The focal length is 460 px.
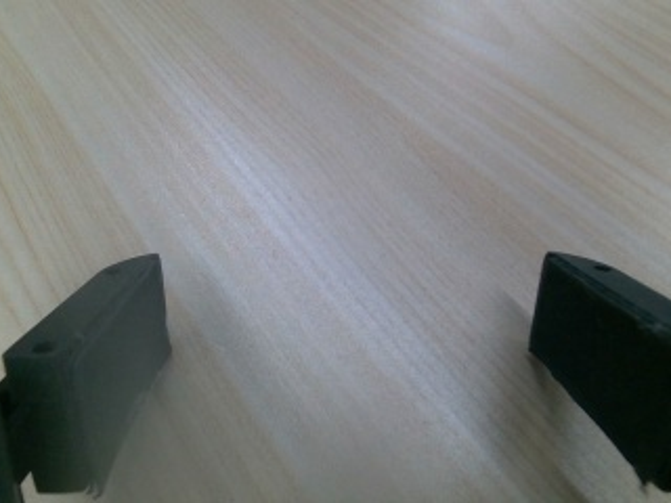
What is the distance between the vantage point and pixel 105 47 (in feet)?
0.482

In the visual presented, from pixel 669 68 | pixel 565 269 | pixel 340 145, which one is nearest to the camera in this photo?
pixel 565 269

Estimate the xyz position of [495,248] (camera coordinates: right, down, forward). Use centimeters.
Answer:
(4.1, -0.1, 11.9)

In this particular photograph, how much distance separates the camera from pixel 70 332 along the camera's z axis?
6.3 centimetres

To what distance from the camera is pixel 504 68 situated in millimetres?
149

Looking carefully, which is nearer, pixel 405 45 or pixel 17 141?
pixel 17 141

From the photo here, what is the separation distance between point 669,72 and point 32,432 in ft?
0.631

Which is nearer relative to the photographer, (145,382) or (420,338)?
(145,382)

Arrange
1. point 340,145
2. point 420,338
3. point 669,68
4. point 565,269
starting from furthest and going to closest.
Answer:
point 669,68 > point 340,145 > point 420,338 > point 565,269

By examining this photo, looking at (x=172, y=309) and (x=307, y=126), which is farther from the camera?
(x=307, y=126)

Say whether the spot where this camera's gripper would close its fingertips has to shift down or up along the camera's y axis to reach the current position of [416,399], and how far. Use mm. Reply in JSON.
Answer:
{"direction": "down", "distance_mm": 26}

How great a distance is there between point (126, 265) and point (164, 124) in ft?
0.211

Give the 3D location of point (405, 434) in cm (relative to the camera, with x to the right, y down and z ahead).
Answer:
(1.5, 3.9, 9.8)

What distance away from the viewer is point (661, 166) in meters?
0.133

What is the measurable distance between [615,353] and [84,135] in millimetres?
139

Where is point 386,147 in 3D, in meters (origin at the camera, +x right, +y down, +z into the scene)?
(0.015, -0.030, 0.132)

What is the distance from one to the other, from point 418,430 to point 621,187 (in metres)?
0.088

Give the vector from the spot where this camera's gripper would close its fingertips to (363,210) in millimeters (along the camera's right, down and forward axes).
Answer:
(5, -17, 9)

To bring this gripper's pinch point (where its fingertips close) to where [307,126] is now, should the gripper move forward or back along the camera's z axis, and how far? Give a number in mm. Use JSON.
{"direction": "forward", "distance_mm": 22}

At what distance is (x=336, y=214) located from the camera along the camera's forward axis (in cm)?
12.1

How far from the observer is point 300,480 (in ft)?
0.304

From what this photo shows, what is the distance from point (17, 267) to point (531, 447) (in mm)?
127

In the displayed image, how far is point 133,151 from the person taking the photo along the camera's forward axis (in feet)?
0.415

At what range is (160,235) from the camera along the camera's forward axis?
11.5 cm

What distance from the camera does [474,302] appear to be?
11.2 cm

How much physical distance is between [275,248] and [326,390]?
3.7cm

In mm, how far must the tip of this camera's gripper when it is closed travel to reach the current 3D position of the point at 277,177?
35
